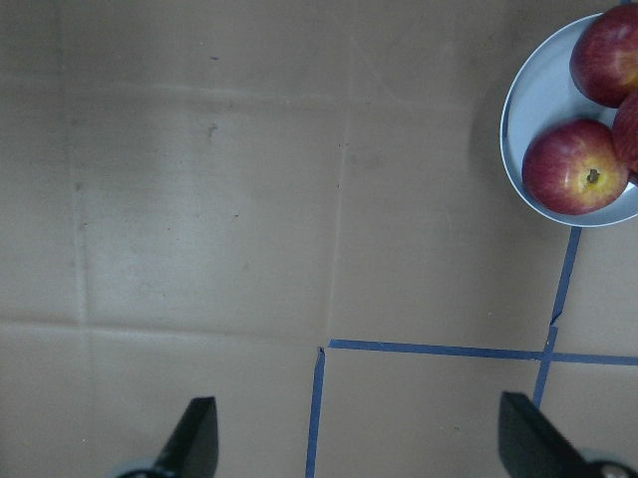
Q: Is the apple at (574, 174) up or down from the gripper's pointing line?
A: It's up in the gripper's frame.
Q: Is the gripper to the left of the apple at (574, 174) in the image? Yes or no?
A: Yes.
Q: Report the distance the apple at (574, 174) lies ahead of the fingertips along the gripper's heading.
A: 21.5 cm more.
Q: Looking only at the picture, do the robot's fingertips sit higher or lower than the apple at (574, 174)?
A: The robot's fingertips are lower in the picture.
